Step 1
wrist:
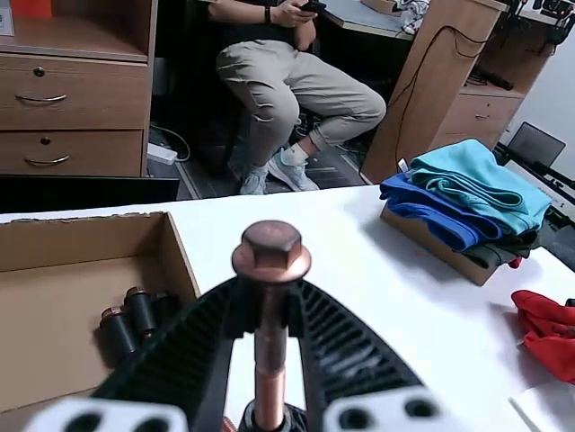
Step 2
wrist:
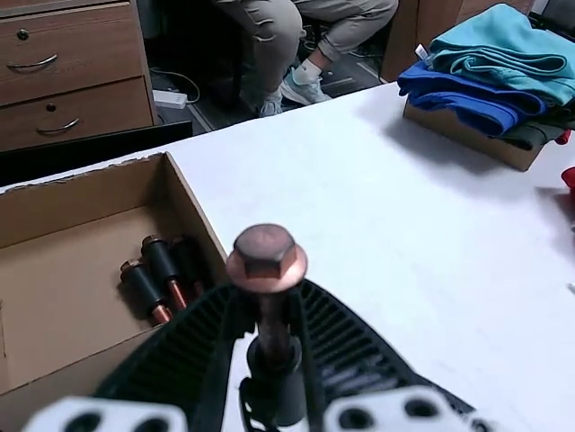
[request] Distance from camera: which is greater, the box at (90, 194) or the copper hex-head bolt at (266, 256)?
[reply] Farther: the box
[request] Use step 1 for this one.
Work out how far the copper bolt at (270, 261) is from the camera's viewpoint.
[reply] 4.3 inches, roughly.
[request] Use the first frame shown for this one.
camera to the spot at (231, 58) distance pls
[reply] The depth is 60.1 inches.
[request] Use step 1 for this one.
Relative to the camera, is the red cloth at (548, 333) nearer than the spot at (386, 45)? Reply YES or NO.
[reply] YES.
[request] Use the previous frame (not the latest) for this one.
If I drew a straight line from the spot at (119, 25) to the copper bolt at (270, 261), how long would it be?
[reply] Best guess: 50.7 inches.
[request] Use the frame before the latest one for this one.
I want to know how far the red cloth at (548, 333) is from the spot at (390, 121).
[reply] My estimate is 67.8 inches.
